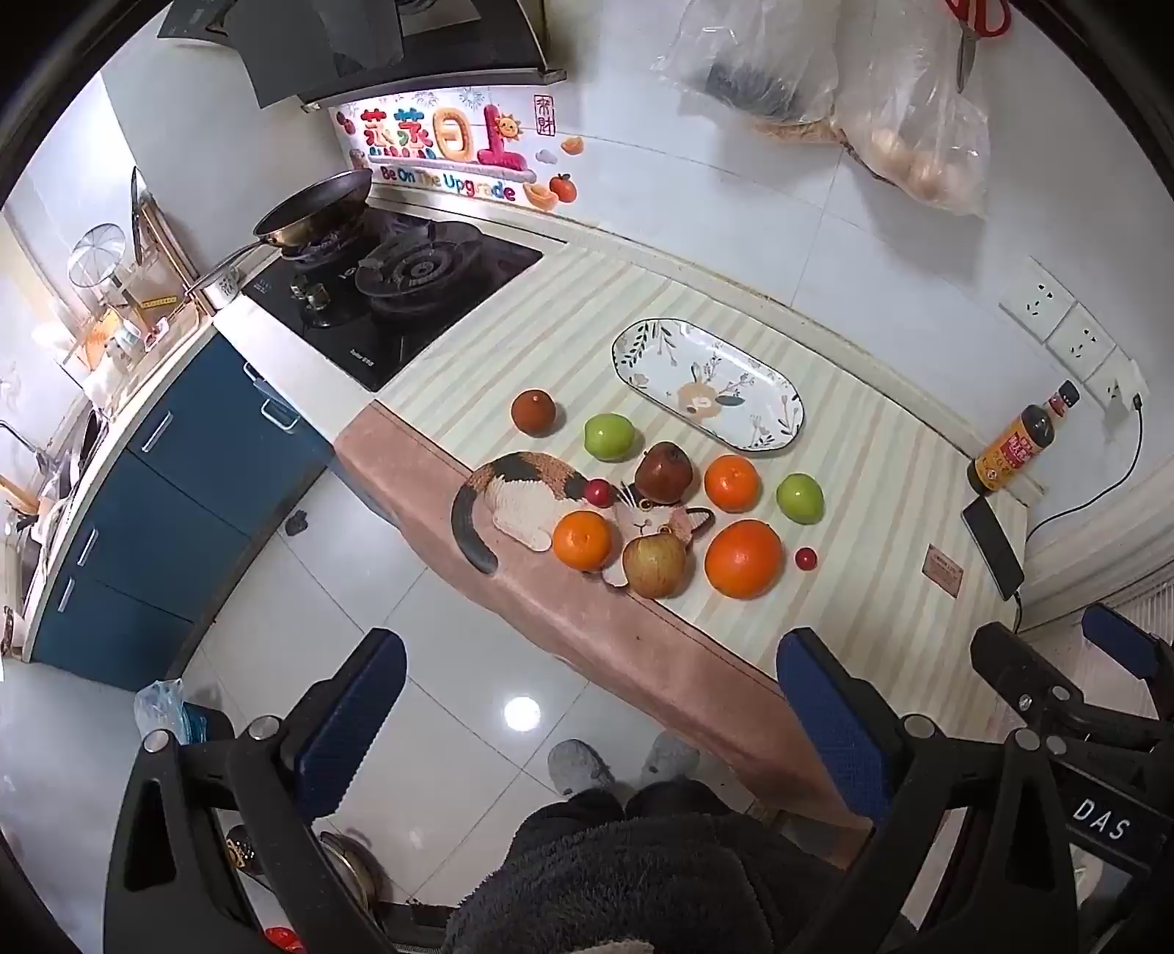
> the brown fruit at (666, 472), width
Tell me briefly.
The brown fruit at (666, 472): about 5.7 cm.
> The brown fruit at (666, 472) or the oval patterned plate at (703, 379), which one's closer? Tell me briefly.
That's the brown fruit.
